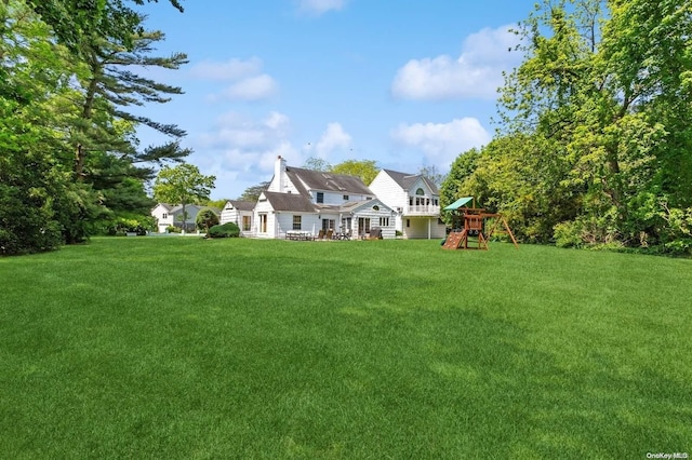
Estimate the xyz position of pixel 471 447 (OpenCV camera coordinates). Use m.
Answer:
(0.95, 1.64, 2.90)

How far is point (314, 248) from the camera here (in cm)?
1833

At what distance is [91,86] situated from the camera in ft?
74.1

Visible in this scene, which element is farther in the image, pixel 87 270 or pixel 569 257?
pixel 569 257

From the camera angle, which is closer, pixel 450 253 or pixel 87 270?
pixel 87 270

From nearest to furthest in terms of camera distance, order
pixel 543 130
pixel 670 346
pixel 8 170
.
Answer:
pixel 670 346 → pixel 8 170 → pixel 543 130

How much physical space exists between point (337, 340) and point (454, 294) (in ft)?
12.3

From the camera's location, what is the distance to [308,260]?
43.7 ft

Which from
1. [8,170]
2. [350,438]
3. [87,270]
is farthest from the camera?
[8,170]

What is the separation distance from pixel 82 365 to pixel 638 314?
8.44m

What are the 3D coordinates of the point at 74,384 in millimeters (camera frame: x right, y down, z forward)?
(-2736, 1561, 3871)

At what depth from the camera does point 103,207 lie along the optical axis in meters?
23.0

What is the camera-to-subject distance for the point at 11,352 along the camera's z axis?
468 centimetres

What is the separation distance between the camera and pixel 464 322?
6164mm

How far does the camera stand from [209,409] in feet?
11.3

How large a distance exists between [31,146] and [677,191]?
29.1 metres

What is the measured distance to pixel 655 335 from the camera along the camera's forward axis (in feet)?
18.6

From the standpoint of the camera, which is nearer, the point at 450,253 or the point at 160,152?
the point at 450,253

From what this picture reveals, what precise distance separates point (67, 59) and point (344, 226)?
22398 millimetres

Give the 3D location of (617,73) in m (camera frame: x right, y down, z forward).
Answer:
(13.53, -7.77, 19.14)

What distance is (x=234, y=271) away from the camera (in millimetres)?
10641

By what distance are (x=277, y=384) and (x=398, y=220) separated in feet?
122

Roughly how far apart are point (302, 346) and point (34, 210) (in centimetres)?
1457
